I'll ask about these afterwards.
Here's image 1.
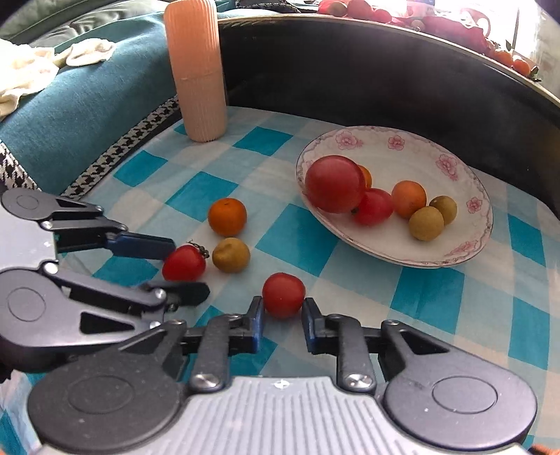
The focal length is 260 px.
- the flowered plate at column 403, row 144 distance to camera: 25.3 centimeters
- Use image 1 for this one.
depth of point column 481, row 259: 18.2 centimeters
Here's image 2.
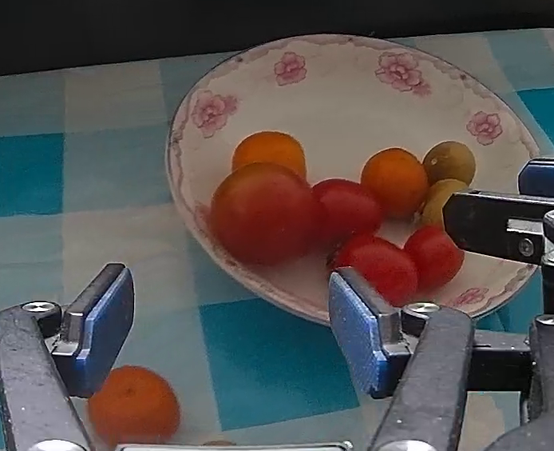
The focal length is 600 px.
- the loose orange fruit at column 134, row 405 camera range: 19.8 centimeters
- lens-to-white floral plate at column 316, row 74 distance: 32.2 centimeters
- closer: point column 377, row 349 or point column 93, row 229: point column 377, row 349
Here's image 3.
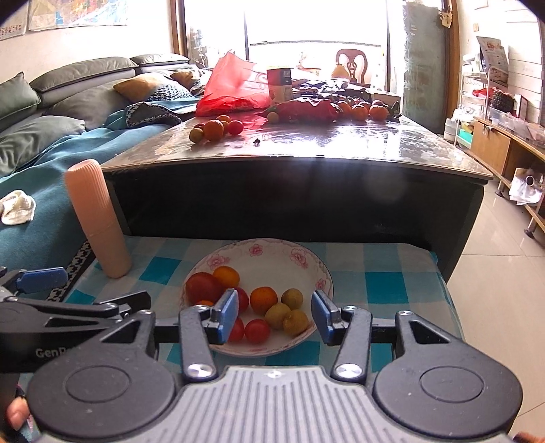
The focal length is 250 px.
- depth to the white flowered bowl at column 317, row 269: 31.3 centimeters
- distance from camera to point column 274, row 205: 36.4 centimeters
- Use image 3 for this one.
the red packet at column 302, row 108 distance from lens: 46.2 centimeters
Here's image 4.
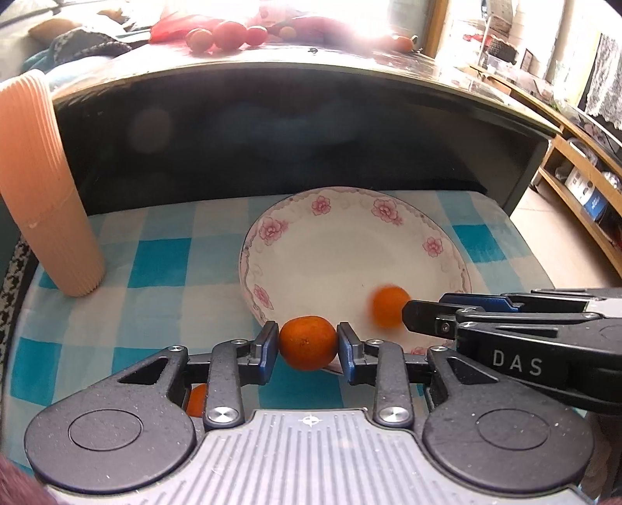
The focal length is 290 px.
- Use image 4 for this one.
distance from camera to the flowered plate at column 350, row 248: 25.9 centimeters
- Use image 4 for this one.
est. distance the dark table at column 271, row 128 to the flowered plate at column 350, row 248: 13.1 centimeters
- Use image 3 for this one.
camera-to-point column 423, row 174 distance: 28.8 centimeters
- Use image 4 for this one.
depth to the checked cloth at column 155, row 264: 23.5 centimeters
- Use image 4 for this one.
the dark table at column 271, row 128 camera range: 24.4 centimeters
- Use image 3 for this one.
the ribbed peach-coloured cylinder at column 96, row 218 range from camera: 29.3 centimeters
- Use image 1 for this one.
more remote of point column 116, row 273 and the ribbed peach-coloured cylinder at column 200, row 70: the ribbed peach-coloured cylinder at column 200, row 70
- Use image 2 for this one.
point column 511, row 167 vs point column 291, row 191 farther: point column 511, row 167
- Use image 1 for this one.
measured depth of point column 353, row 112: 29.8 centimeters
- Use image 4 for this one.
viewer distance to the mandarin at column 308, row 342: 13.3 centimeters
